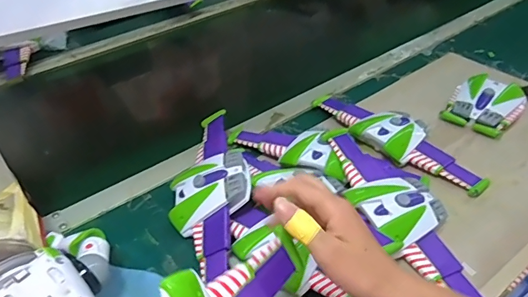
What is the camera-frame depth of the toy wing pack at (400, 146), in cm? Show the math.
Edge pixels: (325, 95), (480, 194)
Actual span across the line of sight: about 27.9 cm
Span in the image = sqrt((480 - 325)^2 + (194 - 95)^2) = 184 px
Focal length: about 440 px
Depth = focal length * actual span / span in the image = 440 * 27.9 / 184 = 66.7 cm
